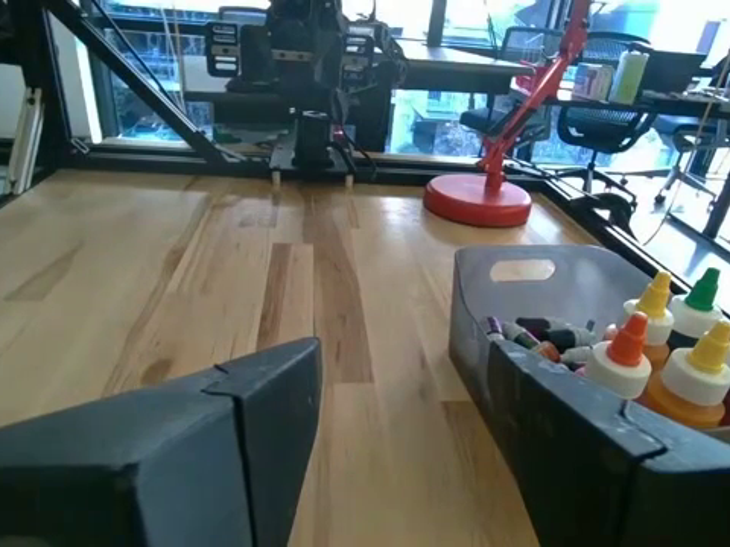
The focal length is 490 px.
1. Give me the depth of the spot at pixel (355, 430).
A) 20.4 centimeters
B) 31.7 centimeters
B
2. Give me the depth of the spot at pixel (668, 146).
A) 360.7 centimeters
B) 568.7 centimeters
A
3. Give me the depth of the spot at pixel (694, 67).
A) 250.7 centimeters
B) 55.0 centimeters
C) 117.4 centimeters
A
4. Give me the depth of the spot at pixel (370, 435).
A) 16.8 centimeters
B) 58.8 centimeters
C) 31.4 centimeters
C
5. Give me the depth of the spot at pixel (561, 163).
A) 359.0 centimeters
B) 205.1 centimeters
A
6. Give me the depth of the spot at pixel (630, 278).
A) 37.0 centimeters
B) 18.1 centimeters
A
